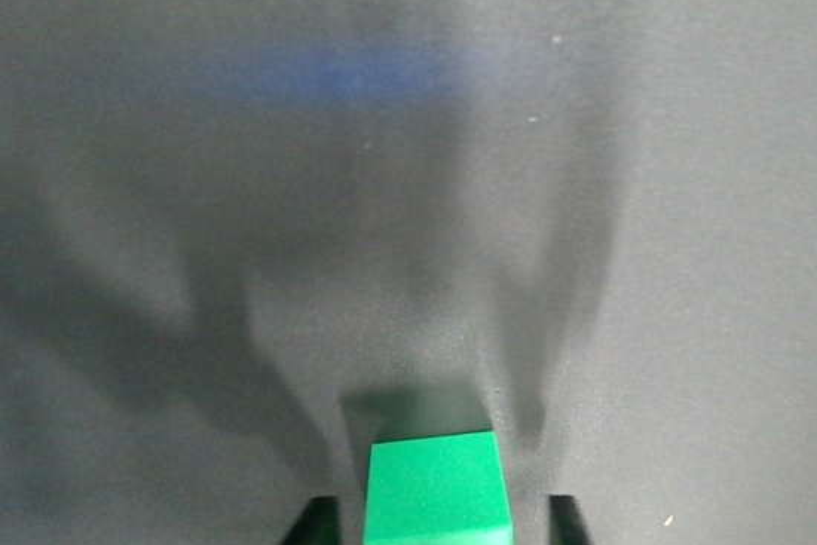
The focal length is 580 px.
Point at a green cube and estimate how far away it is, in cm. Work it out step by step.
Position in the image: (437, 536)
Endpoints: (365, 540), (511, 524)
Size in pixels = sqrt((511 - 365)^2 + (540 - 524)^2) = 147 px
Real size: about 3.4 cm
Depth = focal length * real size / size in pixels = 580 * 3.4 / 147 = 13.4 cm
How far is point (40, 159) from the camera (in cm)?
11.6
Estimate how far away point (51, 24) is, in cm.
10.4
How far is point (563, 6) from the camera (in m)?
0.115
